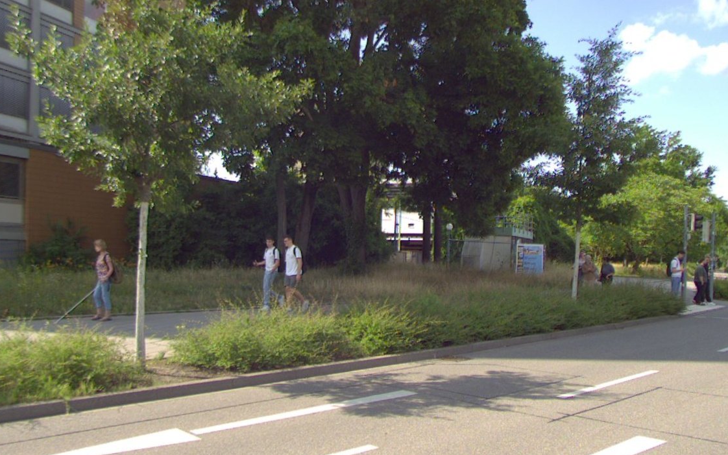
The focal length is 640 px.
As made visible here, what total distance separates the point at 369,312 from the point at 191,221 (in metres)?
18.4

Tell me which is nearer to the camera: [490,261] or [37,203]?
[37,203]

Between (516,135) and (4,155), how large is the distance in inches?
698

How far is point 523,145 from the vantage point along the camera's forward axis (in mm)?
20822

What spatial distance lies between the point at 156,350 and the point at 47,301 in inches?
203

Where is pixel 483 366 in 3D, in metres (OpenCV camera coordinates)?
(1.77, 1.99, 9.53)

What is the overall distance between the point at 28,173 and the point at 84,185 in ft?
8.16

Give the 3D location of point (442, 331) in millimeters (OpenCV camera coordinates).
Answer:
(1352, 1717, 11013)

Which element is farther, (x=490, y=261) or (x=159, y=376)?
(x=490, y=261)

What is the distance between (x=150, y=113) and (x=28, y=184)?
18.8 m

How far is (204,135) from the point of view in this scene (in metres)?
8.34

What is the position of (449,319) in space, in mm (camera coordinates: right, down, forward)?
(1498, 1566, 11291)

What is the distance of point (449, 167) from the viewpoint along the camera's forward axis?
21.8 m

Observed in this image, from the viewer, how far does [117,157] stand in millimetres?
7751

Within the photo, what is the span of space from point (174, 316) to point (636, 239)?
2093 inches

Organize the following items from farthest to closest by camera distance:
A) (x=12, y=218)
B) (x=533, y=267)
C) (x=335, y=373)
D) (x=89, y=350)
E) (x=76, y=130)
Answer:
(x=533, y=267)
(x=12, y=218)
(x=335, y=373)
(x=76, y=130)
(x=89, y=350)

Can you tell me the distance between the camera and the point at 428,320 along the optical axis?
10.7 m

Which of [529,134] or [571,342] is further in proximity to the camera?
[529,134]

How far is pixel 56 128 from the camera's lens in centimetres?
807

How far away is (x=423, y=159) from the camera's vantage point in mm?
21274

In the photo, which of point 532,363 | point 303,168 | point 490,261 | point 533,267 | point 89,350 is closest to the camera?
point 89,350

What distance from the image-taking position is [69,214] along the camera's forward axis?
2495cm

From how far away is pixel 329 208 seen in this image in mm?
31182
